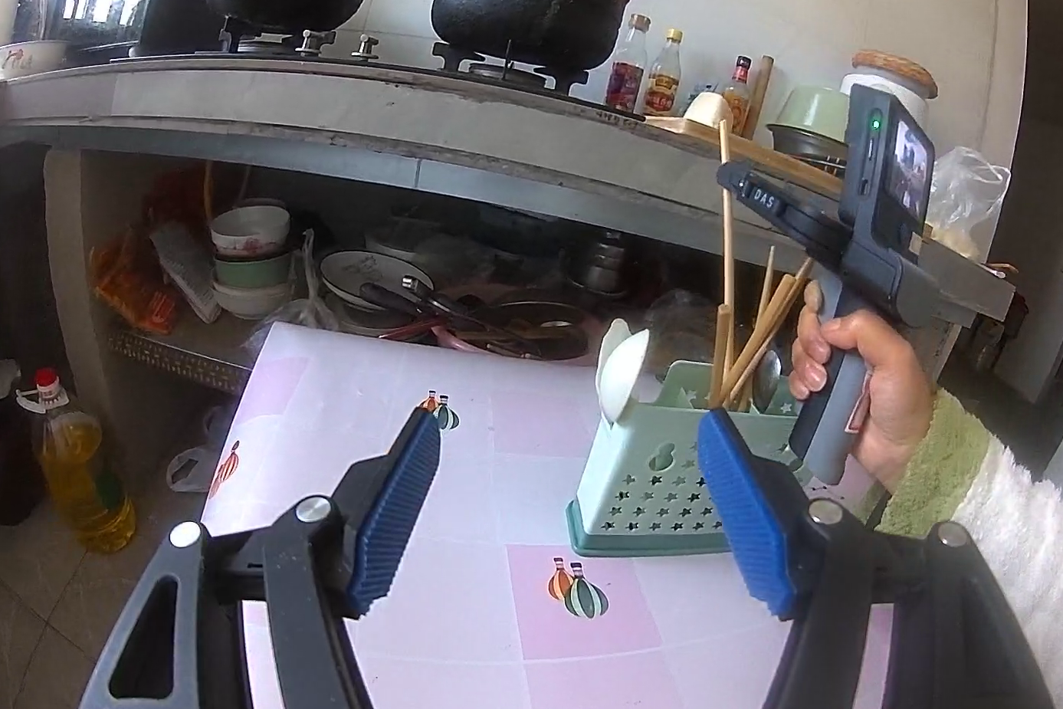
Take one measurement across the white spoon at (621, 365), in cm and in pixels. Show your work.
Actual size ≈ 5.2 cm
Edges: (605, 419), (631, 335)
Size in pixels = √((631 - 605)² + (419 - 335)²) = 88 px
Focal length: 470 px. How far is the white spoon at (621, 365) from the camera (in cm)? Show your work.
Depth = focal length × actual size / size in pixels = 470 × 5.2 / 88 = 27.8 cm
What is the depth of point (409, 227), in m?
0.841
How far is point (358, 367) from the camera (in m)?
0.450
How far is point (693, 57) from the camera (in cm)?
90.1
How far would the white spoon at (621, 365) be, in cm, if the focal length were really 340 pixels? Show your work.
Depth = focal length × actual size / size in pixels = 340 × 5.2 / 88 = 20.1 cm
